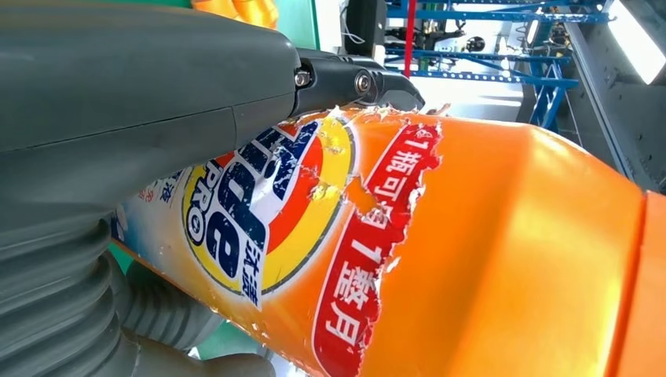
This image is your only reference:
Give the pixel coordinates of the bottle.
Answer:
(487, 251)

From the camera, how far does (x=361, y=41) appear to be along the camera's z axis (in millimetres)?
1036
